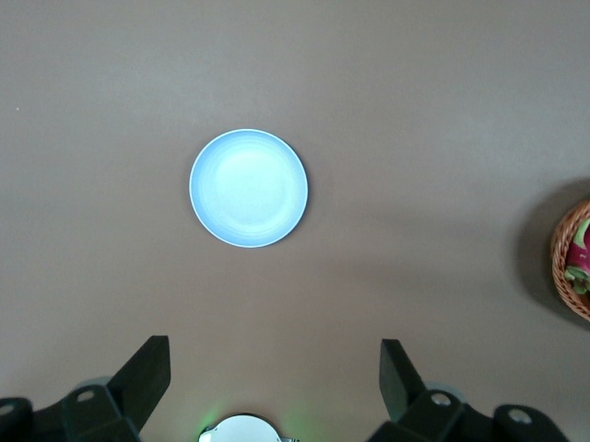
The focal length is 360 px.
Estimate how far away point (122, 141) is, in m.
0.612
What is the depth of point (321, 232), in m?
0.634
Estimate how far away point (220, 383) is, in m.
0.702
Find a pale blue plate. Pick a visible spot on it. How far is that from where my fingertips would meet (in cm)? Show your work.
Where the fingertips would meet: pixel (275, 359), depth ≈ 16.4 cm
Pale blue plate: pixel (249, 181), depth ≈ 61.4 cm
Ahead = object depth - fingertip depth = 61.4 - 16.4 = 45.0 cm
Right of the fingertips ≈ -7.3 cm
Down from the fingertips ≈ -13.6 cm
Total distance = √(ahead² + right² + down²) = √(45.0² + (-7.3)² + (-13.6)²) = 47.6 cm
